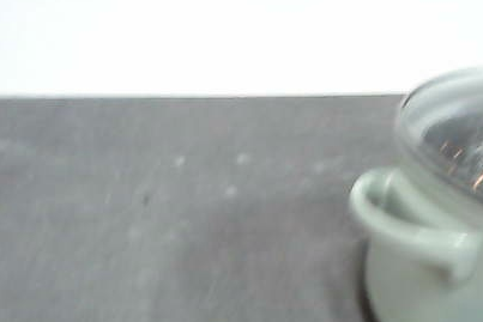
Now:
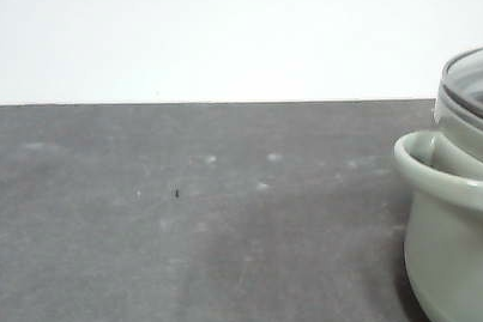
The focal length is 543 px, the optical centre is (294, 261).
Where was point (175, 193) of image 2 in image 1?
[144, 199]
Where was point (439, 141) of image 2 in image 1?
[393, 183]
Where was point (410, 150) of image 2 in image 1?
[367, 192]
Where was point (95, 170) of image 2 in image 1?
[63, 173]
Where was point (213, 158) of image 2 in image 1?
[182, 160]
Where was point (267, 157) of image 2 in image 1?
[236, 159]
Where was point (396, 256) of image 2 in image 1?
[359, 268]
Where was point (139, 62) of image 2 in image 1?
[106, 55]
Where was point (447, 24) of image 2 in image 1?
[414, 24]
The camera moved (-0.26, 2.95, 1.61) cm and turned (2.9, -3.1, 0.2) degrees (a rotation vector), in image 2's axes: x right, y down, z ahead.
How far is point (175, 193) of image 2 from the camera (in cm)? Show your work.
Match in image 1: (144, 199)
Lens distortion: small
Corrected for the turn = (144, 199) rotated by (-2.9, 3.1, -0.2) degrees = (176, 228)
Shift in y = 228 - 193 = 35 px
Pixels from centre = 228 - 261 = -33 px
Depth = (focal length × move down - pixels from centre × move ahead) / shift = (543 × 2.95 - (-33) × 1.61) / 35 = (1601.85 - (-53.13)) / 35 = 1654.98 / 35 = 47.3 cm
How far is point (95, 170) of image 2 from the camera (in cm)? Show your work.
Match in image 1: (63, 173)
Lens distortion: small
Corrected for the turn = (63, 173) rotated by (-2.9, 3.1, -0.2) degrees = (98, 203)
Shift in y = 203 - 170 = 33 px
Pixels from centre = 203 - 261 = -58 px
Depth = (focal length × move down - pixels from centre × move ahead) / shift = (543 × 2.95 - (-58) × 1.61) / 33 = (1601.85 - (-93.38)) / 33 = 1695.23 / 33 = 51.4 cm
